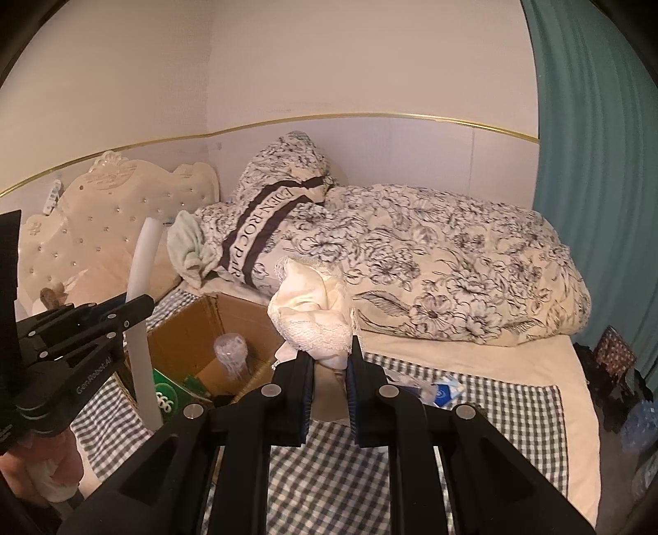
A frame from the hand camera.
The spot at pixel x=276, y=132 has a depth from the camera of 1.30 m.
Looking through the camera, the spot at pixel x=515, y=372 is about 0.41 m away.
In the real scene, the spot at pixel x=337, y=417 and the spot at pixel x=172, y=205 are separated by 1.66 m, point to point.
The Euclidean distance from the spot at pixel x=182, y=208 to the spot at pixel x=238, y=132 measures 0.62 m.
